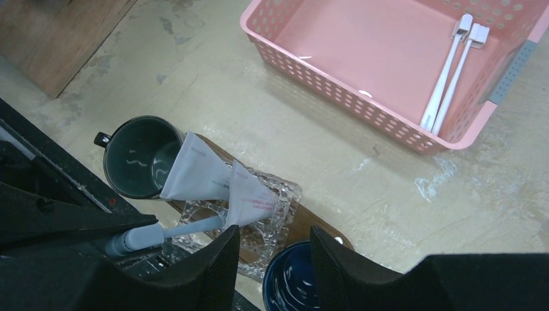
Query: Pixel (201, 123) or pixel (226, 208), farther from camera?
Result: Pixel (201, 123)
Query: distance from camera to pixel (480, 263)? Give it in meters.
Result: 0.034 meters
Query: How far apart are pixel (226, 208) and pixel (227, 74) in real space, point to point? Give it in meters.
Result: 0.232 meters
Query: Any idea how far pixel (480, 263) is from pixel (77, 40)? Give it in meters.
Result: 0.600 meters
